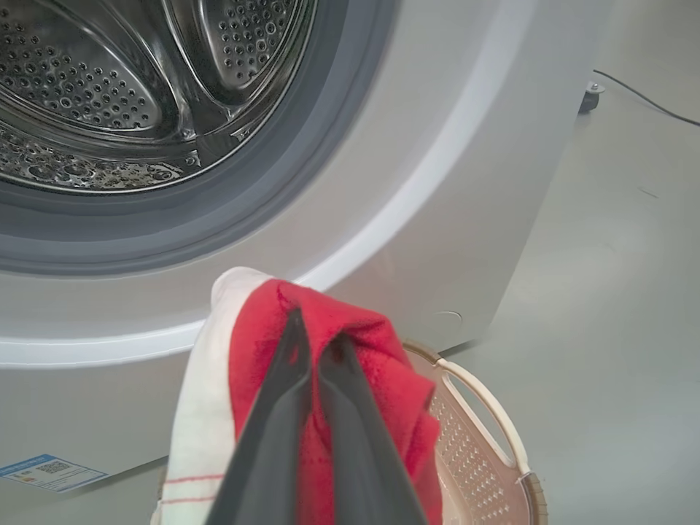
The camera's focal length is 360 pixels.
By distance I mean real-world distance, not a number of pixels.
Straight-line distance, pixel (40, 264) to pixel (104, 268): 0.04 m.
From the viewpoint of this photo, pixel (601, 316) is 0.58 m away.
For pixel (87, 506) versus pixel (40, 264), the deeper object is pixel (87, 506).
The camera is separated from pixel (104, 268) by 0.21 m.
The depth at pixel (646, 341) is 0.56 m.
